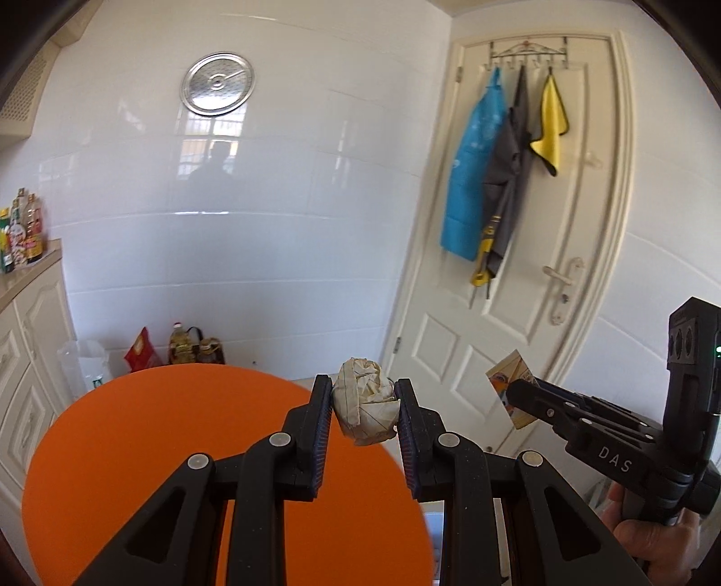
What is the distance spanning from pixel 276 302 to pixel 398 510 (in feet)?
3.803

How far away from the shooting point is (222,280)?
1.149m

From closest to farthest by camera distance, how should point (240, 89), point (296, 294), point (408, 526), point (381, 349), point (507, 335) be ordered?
point (408, 526) < point (240, 89) < point (507, 335) < point (296, 294) < point (381, 349)

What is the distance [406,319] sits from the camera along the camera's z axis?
5.274 feet

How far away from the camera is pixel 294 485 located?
0.206 ft

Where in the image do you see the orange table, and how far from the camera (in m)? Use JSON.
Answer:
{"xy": [180, 432], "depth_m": 0.348}

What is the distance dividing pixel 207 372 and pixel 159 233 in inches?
30.65

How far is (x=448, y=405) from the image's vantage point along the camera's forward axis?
136.1cm

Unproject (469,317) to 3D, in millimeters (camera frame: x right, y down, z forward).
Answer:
(517, 36, 1249)

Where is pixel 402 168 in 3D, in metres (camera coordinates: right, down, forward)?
(0.227, -0.741, 1.339)

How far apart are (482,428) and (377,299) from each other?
3.063 feet

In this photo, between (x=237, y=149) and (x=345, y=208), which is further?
(x=345, y=208)

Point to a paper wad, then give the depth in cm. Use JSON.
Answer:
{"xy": [366, 405], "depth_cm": 9.6}

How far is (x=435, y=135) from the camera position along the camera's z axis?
4.324 ft

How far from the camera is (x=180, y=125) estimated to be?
0.742 meters

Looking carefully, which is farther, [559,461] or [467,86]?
[467,86]

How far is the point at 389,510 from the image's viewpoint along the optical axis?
0.331m

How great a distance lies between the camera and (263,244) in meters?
1.176

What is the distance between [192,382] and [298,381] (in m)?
1.200
